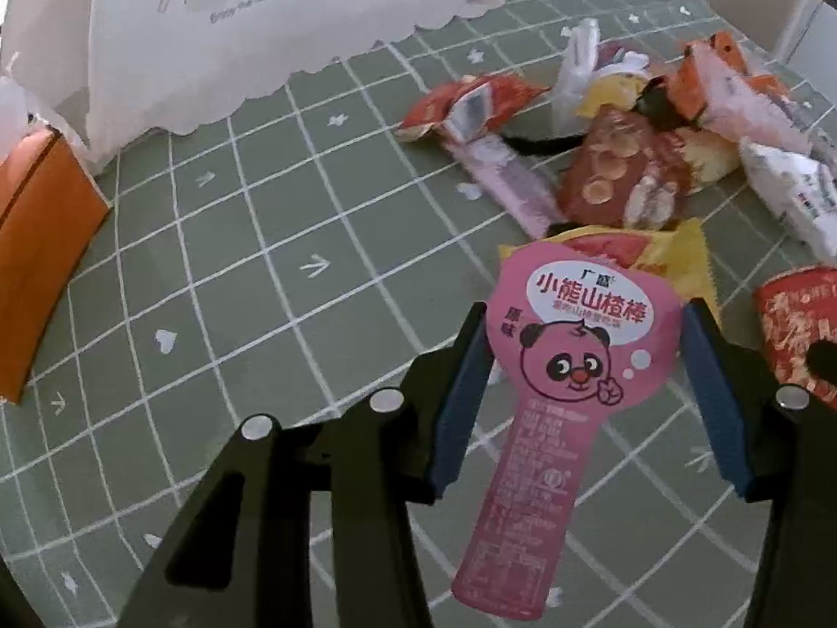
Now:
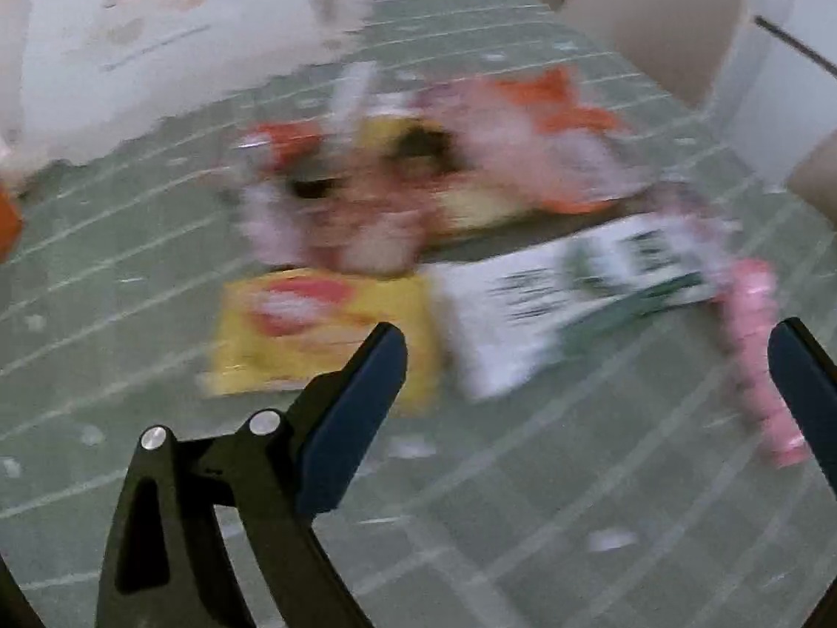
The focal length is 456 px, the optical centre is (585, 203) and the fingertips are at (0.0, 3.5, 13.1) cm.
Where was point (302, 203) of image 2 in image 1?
[531, 160]
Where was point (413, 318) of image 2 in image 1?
[696, 263]
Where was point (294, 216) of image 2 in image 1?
[530, 174]
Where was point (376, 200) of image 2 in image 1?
[637, 155]
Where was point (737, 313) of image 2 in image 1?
out of view
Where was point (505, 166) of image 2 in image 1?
[737, 125]
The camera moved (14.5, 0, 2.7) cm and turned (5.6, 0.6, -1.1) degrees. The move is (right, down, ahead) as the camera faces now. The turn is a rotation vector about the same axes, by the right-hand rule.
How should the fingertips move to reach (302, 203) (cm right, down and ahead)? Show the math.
Match in image 1: (531, 160)
Lens distortion: too large to triangulate
Estimated depth: about 25.0 cm
Right of the camera: about -18.1 cm
Down from the camera: about 0.0 cm
From the fingertips = (right, down, depth) - fingertips = (-18.1, 0.0, 25.0) - (0.0, 3.5, 13.1) = (-18.1, -3.5, 11.9) cm
Is that point where the fingertips would close? no
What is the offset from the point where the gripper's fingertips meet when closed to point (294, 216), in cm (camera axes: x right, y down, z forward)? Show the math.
Match in image 1: (530, 174)
Lens distortion: too large to triangulate
Estimated depth: about 24.2 cm
Right of the camera: about -18.1 cm
Down from the camera: about 0.8 cm
From the fingertips = (right, down, depth) - fingertips = (-18.1, 0.8, 24.2) - (0.0, 3.5, 13.1) = (-18.1, -2.7, 11.1) cm
Is that point where the fingertips would close? no
